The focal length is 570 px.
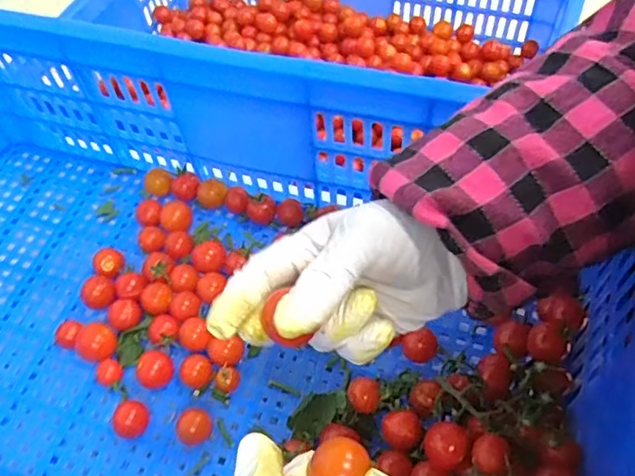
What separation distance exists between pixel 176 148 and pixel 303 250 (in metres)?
0.26

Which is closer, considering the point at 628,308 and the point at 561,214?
the point at 561,214

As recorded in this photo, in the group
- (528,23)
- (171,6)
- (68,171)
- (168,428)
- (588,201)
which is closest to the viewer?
(588,201)

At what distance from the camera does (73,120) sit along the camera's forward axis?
1.762 ft

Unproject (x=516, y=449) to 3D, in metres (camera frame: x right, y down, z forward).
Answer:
(0.121, 0.129, 0.347)

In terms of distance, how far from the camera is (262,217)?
512 millimetres

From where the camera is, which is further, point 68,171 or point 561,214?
point 68,171

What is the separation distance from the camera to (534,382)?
0.41 meters

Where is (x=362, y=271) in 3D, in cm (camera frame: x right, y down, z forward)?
(2.0, 1.5, 25.8)

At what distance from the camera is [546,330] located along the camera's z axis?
1.285ft

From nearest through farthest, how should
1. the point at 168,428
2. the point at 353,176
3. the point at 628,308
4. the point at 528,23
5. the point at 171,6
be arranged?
1. the point at 628,308
2. the point at 168,428
3. the point at 353,176
4. the point at 528,23
5. the point at 171,6

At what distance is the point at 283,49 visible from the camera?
2.567ft

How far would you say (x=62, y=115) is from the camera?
21.05 inches

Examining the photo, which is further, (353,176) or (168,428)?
(353,176)

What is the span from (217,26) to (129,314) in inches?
20.60

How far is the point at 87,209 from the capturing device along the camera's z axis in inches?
21.49

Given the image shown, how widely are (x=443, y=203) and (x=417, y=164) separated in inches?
1.07

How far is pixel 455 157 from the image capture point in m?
0.26

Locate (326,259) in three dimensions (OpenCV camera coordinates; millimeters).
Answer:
(4, 10, 264)

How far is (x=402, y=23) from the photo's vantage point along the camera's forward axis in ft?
2.63

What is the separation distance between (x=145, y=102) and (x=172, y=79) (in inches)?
2.03

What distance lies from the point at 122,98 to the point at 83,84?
36mm

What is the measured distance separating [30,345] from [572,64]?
0.45 m
